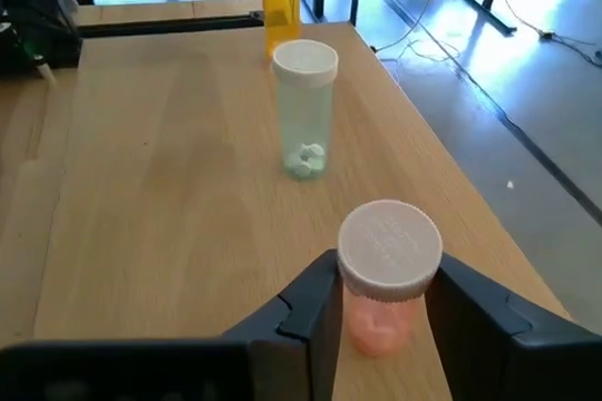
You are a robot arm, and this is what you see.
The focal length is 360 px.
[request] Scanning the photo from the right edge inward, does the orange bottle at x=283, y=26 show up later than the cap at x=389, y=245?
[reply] yes
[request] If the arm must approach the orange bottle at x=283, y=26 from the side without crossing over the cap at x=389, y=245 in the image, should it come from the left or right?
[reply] left
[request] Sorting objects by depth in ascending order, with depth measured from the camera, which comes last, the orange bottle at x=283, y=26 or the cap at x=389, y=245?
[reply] the orange bottle
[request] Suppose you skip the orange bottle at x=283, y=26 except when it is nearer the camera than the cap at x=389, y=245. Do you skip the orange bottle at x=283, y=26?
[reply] yes
